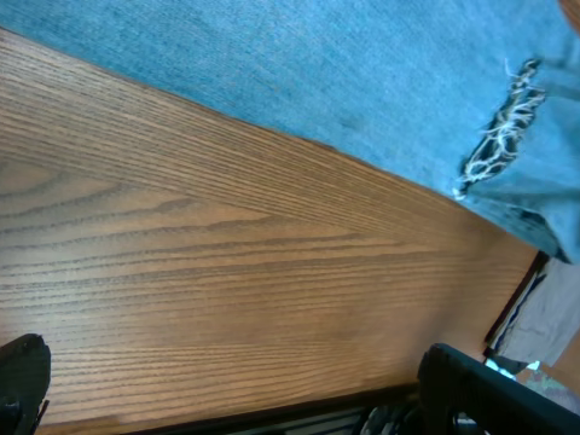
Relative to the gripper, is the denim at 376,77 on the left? no
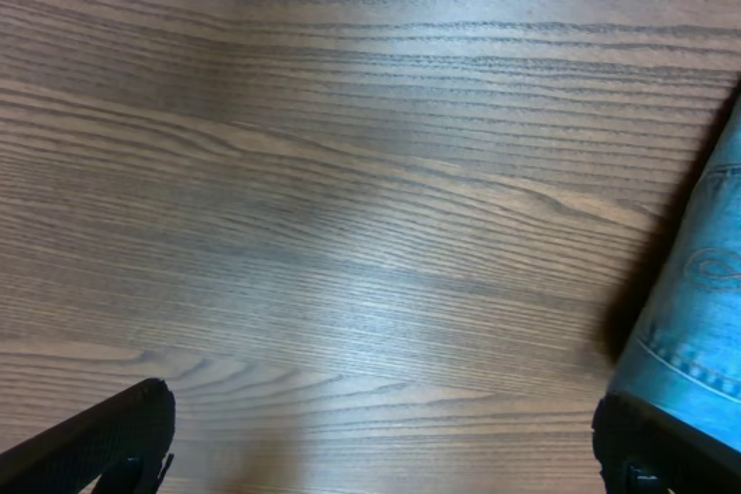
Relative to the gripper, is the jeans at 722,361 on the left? no
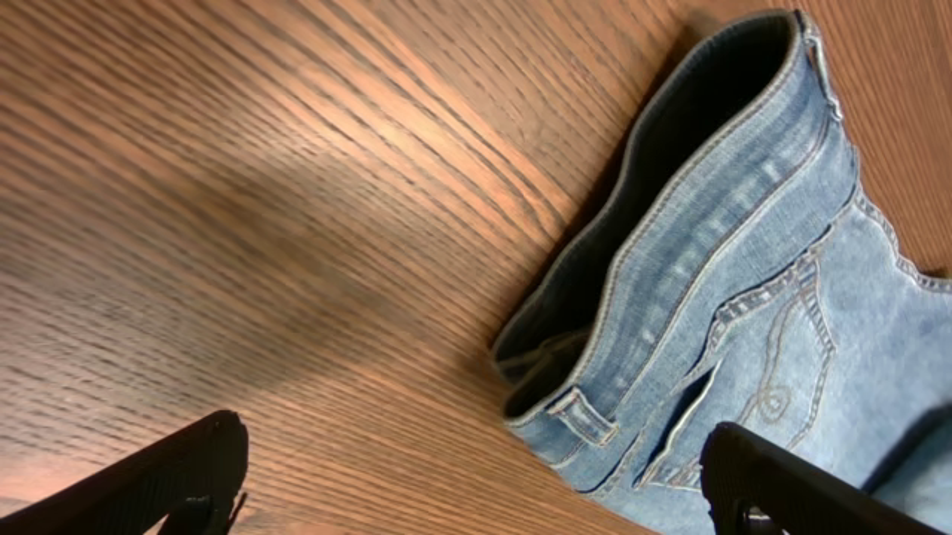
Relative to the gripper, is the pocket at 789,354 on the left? no
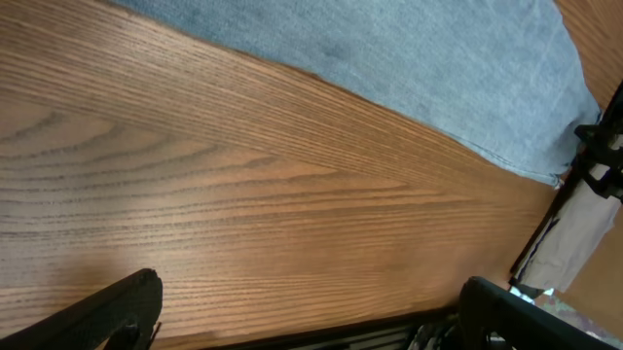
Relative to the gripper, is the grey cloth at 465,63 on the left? no
